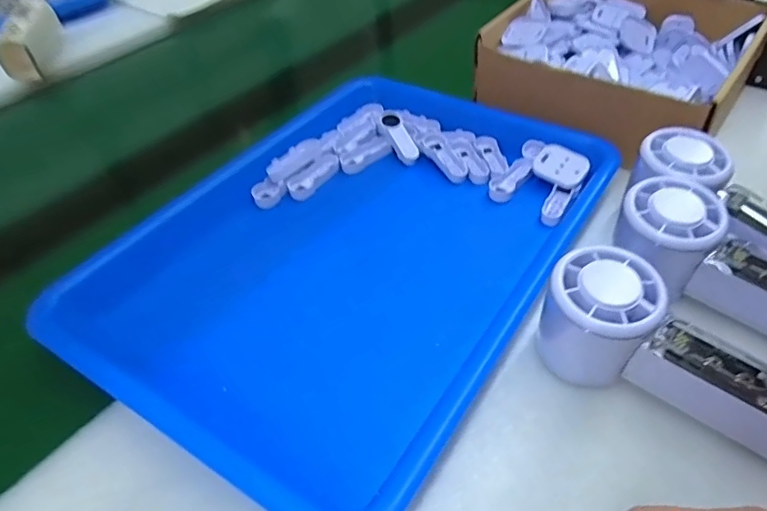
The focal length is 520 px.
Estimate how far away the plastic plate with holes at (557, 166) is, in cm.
39.7
